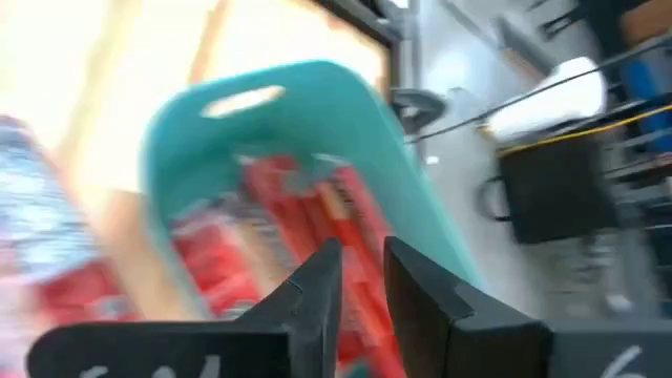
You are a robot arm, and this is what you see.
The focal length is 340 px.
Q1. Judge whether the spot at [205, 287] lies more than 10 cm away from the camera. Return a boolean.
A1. True

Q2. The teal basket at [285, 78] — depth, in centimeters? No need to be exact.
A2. About 24 cm

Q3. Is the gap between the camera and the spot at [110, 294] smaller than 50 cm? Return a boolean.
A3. True

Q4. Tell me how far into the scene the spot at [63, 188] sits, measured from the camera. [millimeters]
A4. About 235 mm

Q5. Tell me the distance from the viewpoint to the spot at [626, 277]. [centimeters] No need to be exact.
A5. About 212 cm

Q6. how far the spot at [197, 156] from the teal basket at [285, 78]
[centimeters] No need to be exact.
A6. About 9 cm

